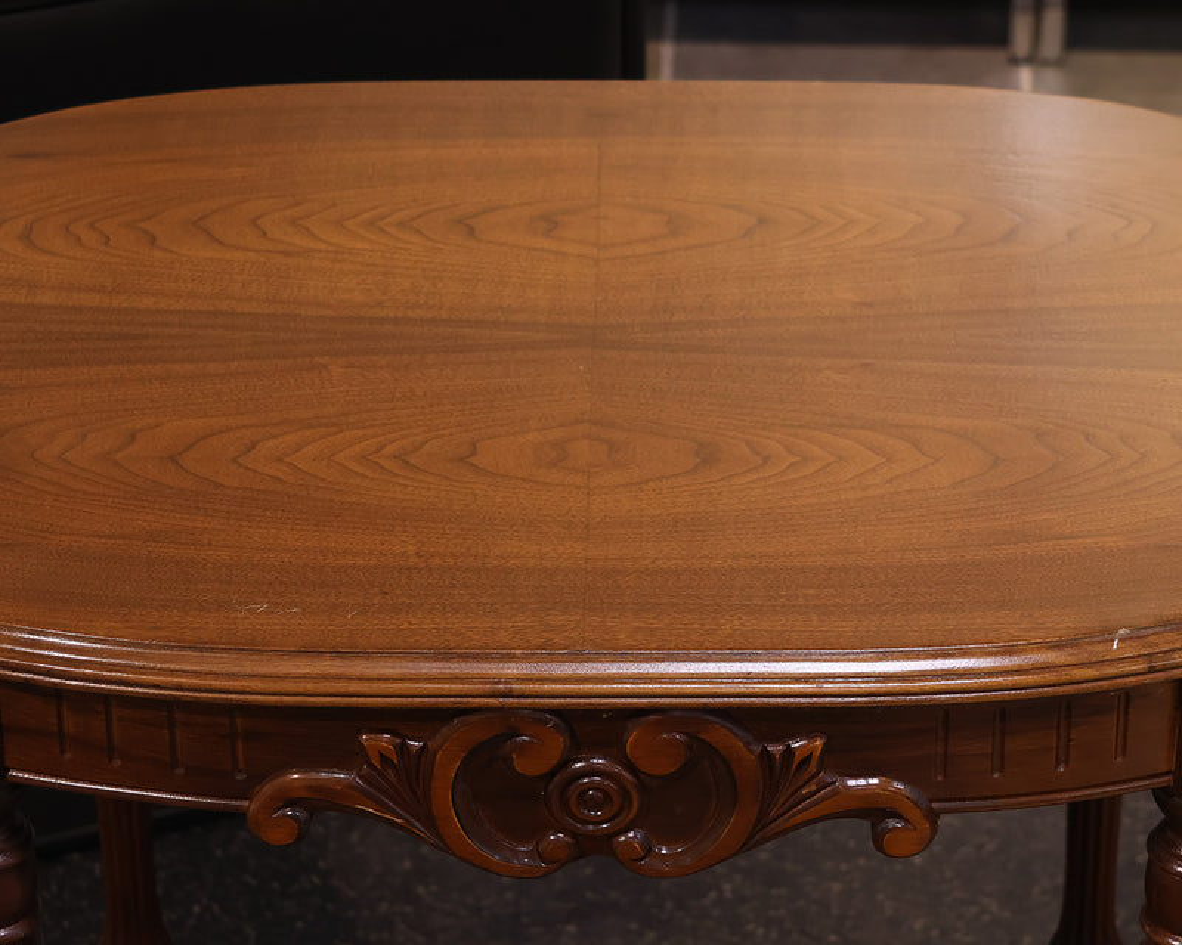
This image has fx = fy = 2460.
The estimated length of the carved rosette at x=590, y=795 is 0.34 m.
